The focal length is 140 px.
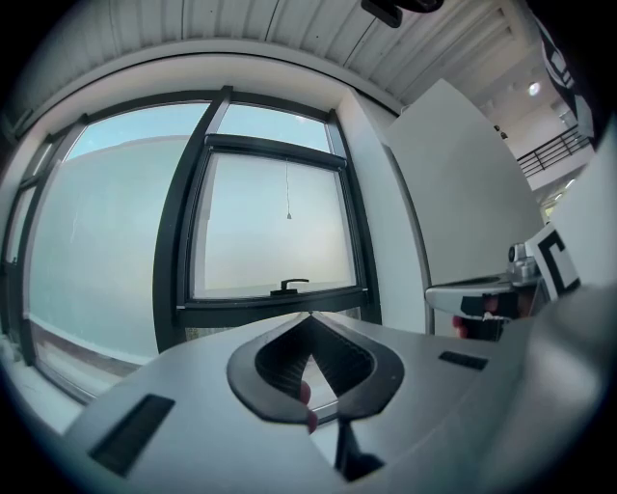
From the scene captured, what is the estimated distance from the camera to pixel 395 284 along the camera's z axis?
599 millimetres

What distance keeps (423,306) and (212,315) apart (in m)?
0.805

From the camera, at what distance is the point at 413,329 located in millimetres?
487

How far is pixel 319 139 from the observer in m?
1.023

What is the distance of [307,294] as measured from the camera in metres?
0.609

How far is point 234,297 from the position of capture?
20.54 inches

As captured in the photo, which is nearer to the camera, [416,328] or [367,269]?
[416,328]

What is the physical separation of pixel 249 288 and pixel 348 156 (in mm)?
996

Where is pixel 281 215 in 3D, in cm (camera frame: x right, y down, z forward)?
(-13.7, -14.6, 72.6)

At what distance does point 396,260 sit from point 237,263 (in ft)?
2.317

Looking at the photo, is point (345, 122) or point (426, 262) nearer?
point (426, 262)

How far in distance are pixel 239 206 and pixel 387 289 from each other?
0.822 metres

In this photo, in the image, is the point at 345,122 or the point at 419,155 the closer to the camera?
the point at 419,155

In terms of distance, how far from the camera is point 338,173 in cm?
89.6

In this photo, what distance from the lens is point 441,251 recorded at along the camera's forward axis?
0.406 m

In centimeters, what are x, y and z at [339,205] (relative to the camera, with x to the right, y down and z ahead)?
(19.4, -24.7, 88.5)

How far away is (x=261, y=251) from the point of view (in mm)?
643

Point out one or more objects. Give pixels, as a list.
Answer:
- cord [287,193]
